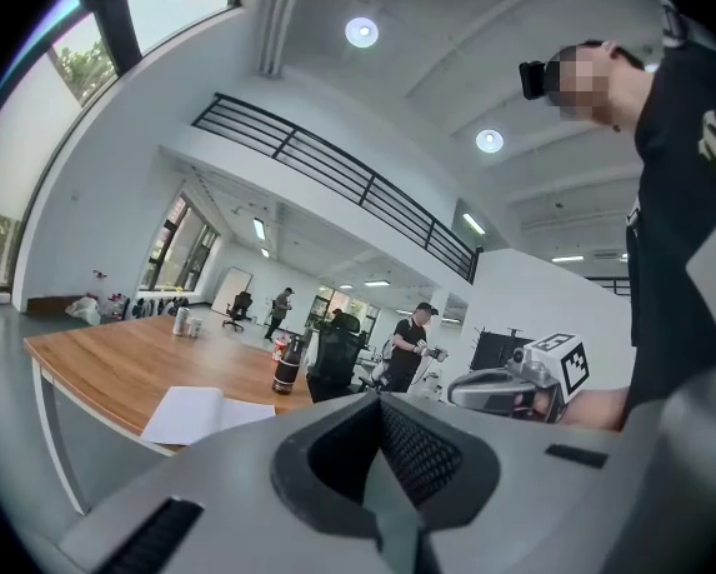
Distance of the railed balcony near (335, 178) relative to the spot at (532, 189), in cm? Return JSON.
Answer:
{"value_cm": 482}
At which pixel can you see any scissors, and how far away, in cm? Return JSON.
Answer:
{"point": null, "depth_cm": null}
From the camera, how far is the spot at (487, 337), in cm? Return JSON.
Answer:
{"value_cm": 273}
